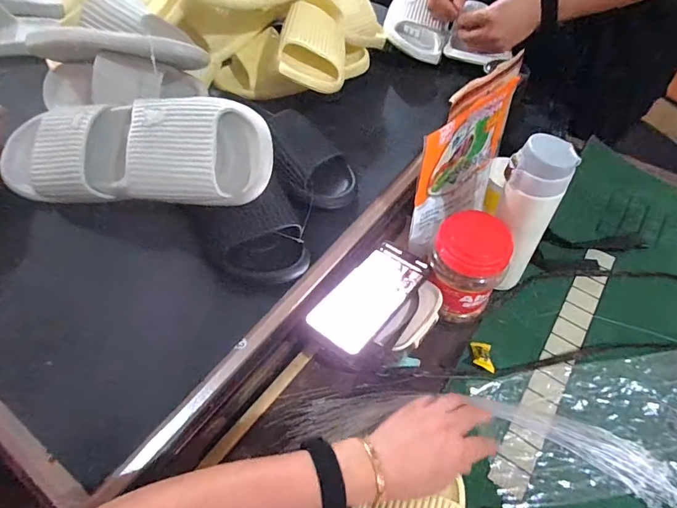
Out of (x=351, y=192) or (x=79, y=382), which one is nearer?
(x=79, y=382)

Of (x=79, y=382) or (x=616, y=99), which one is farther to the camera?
(x=616, y=99)

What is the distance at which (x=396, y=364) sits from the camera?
0.525m

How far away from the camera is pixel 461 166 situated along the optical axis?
55.7 centimetres

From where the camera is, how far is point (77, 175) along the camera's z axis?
46.4 centimetres

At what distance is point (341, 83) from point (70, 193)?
0.371m

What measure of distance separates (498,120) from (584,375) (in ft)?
1.121

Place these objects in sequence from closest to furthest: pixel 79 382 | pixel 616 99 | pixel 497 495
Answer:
pixel 79 382 < pixel 497 495 < pixel 616 99

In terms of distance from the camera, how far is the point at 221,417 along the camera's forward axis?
443mm

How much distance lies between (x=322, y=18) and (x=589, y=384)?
1.938 feet

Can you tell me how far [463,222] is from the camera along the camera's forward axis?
49.8cm

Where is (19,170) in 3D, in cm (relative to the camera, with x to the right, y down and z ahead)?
(-38.5, -10.1, 51.4)

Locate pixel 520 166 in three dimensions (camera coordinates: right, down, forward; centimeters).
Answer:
(19.7, -9.5, 46.1)

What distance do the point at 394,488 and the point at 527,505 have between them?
0.176 metres

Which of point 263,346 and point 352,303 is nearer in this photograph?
point 263,346

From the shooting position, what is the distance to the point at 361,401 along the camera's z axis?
501mm

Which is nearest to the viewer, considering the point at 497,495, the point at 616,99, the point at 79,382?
the point at 79,382

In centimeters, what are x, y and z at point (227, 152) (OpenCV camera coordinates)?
(-11.8, -10.8, 45.5)

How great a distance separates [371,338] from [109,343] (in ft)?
0.878

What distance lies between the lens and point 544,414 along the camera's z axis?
49.9 centimetres

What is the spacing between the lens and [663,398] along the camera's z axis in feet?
1.676

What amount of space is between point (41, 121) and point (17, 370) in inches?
11.17

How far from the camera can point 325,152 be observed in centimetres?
53.1
